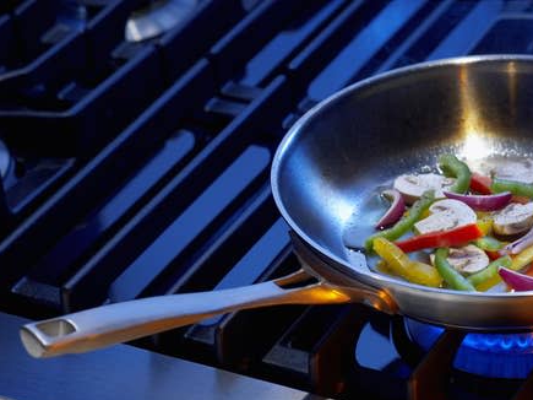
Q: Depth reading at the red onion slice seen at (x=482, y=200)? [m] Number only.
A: 1.23
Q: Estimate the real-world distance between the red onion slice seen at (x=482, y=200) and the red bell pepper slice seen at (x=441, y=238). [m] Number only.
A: 0.06
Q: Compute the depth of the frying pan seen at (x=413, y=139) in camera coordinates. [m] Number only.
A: 1.32
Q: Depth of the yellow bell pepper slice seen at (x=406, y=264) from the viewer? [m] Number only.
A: 1.17
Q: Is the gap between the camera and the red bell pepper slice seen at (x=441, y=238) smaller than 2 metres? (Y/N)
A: Y
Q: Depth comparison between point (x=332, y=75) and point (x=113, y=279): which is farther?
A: point (x=332, y=75)
